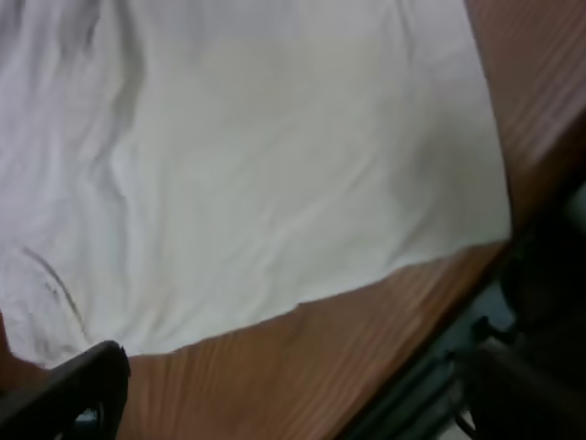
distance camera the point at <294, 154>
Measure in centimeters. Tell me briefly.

I'd estimate 29.5 cm.

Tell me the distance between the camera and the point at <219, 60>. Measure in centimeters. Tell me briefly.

It's 28.3 cm away.

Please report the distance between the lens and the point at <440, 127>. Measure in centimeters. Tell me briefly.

It's roughly 25.9 cm from the lens.

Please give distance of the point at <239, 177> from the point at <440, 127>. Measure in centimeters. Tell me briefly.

About 15.2 cm.

